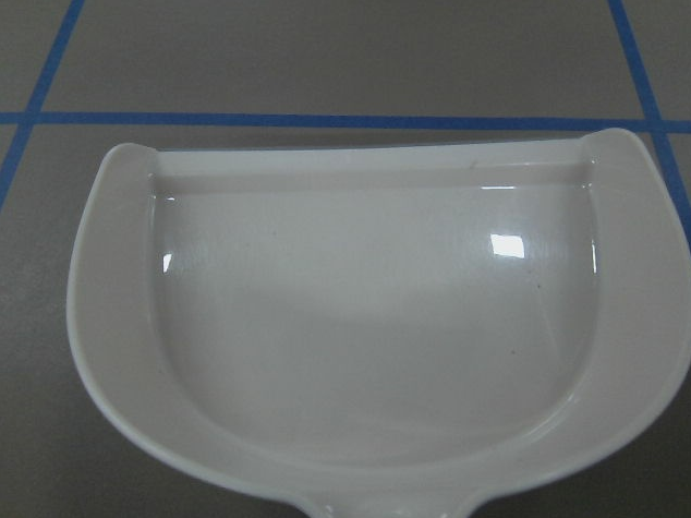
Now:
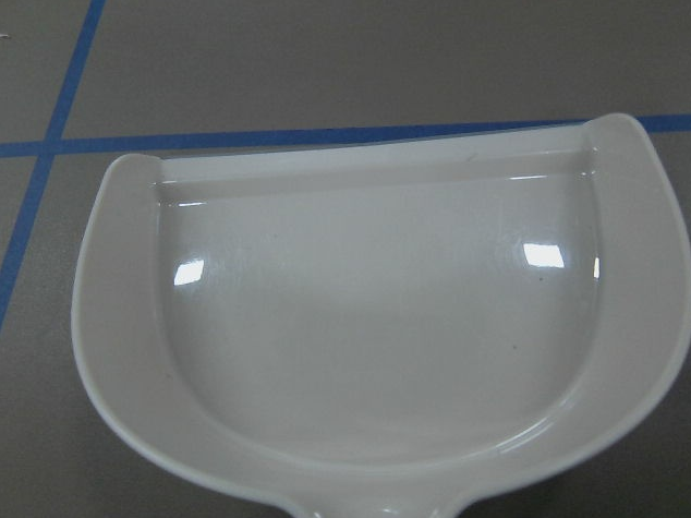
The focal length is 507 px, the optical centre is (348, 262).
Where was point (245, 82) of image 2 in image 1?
[205, 74]
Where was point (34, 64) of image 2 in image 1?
[18, 47]
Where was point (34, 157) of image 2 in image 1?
[14, 126]
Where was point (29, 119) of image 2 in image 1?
[12, 93]
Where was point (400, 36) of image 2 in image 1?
[338, 45]
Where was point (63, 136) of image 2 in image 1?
[42, 109]
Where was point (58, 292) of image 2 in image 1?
[32, 236]
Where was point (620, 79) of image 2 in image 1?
[510, 90]
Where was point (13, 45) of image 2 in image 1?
out of view
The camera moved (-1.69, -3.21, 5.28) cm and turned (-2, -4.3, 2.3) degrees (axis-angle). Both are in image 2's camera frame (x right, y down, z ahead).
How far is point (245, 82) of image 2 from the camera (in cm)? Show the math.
In image 1: (205, 74)
Lens distortion: small
Without the rotation = (205, 74) rotated by (2, 4.3, -2.3) degrees = (236, 62)
Shift in y = 62 − 82 = -20 px
Pixels from centre = 62 − 262 = -200 px
Depth = (focal length × move down − pixels from centre × move ahead) / shift = (507 × (-3.21) − (-200) × 5.28) / (-20) = (-1627.47 − (-1056)) / (-20) = -571.47 / (-20) = 28.6 cm
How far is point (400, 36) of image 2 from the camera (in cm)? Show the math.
In image 1: (338, 45)
Lens distortion: small
Without the rotation = (338, 45) rotated by (2, 4.3, -2.3) degrees = (367, 23)
Shift in x = 367 − 400 = -33 px
Pixels from centre = 367 − 348 = 19 px
Depth = (focal length × move right − pixels from centre × move ahead) / shift = (507 × (-1.69) − 19 × 5.28) / (-33) = (-856.83 − 100.32) / (-33) = -957.15 / (-33) = 29.0 cm
